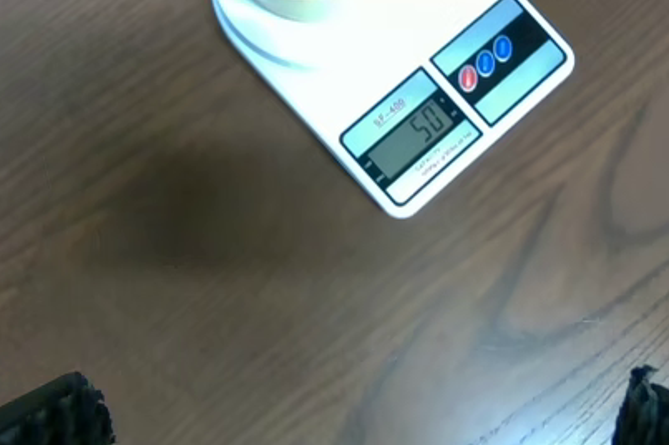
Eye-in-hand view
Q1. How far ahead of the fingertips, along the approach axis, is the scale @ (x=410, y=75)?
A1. About 25.6 centimetres along the axis.

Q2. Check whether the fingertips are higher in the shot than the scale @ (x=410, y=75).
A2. Nope.

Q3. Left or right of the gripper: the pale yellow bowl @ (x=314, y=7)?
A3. left

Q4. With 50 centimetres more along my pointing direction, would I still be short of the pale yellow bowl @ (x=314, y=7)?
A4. nope

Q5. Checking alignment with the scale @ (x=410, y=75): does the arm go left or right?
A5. I'm going with right.

